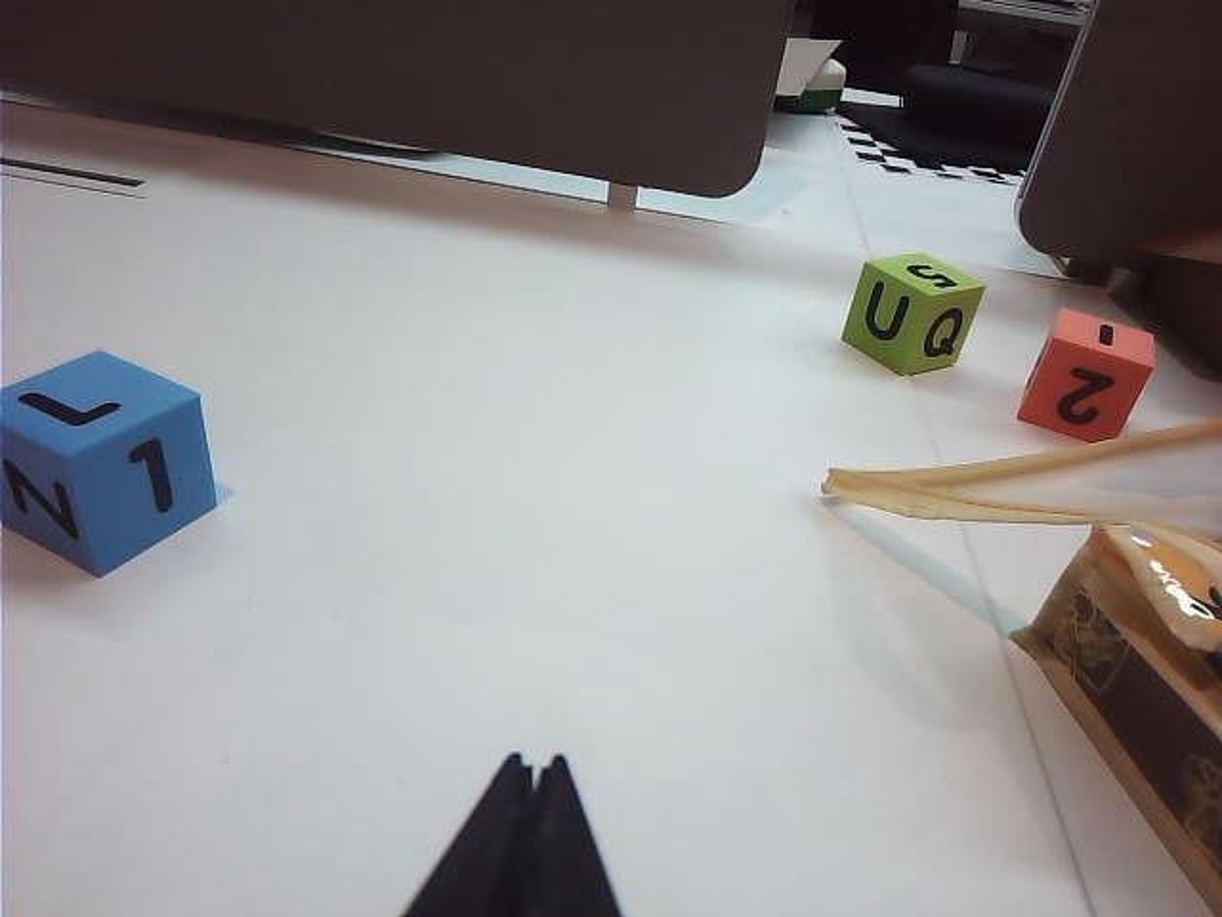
The estimated width of the green block at (913, 312) is 0.071 m.
Checking the orange-red block at (1087, 373) against the blue block at (98, 459), the one with less depth is the blue block.
Ranking the green block at (913, 312) and the tan strap at (917, 491) by depth, the farther comes out as the green block.
